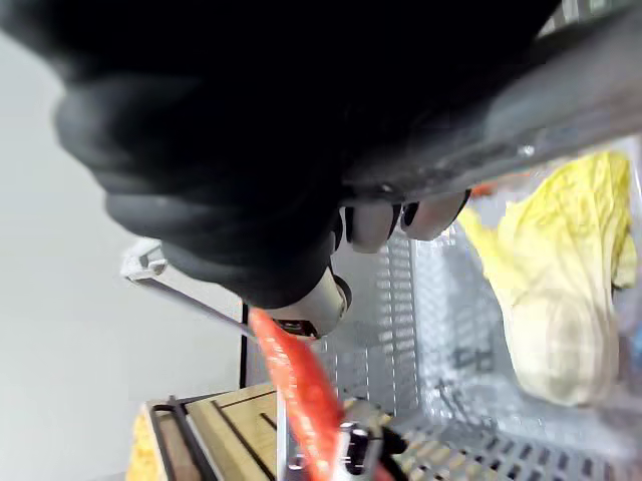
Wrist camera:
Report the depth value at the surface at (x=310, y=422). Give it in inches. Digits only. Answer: 7.2
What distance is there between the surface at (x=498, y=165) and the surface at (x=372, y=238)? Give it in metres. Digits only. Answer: 0.049
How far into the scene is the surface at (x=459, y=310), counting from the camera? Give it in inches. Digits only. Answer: 13.6
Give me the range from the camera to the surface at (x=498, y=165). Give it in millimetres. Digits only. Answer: 61
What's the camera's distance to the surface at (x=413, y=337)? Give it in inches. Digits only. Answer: 14.5
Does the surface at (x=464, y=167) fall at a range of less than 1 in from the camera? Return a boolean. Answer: False
